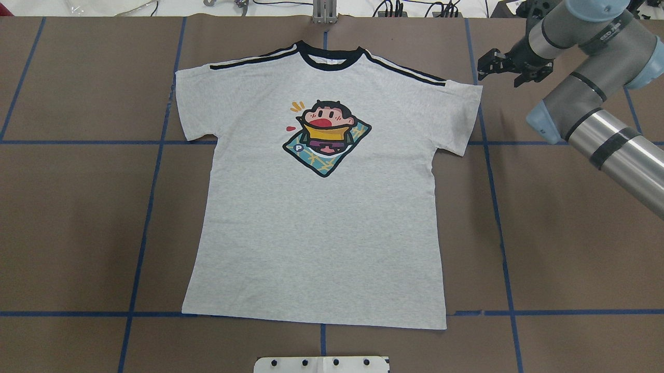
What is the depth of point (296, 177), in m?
0.864
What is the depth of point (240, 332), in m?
0.740
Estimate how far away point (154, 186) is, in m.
0.854
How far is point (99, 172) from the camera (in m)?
0.861
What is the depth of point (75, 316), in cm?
74.6
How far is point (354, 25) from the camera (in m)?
1.032
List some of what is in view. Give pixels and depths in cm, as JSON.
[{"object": "aluminium frame post", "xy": [324, 11], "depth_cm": 99.2}]
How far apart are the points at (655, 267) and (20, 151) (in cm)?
150.0
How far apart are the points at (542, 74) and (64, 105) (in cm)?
115.9
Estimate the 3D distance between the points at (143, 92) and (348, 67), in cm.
53.8
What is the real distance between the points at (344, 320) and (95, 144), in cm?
73.1
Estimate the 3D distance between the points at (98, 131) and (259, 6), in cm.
64.0
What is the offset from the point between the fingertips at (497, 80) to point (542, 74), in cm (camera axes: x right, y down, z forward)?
6.4, 1.0, -7.7
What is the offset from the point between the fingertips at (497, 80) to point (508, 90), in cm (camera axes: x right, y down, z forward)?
6.7, 0.3, 8.5
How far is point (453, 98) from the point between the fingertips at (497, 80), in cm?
11.3
